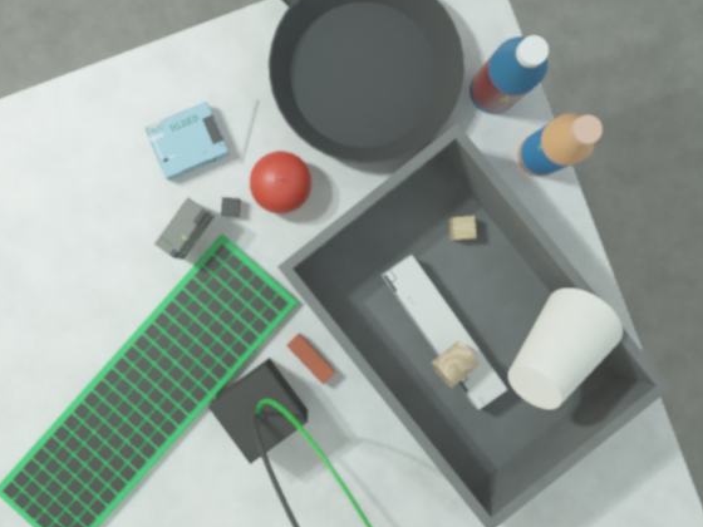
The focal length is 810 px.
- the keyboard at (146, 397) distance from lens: 100 cm
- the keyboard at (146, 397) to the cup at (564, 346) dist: 50 cm
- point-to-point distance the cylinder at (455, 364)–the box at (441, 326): 6 cm
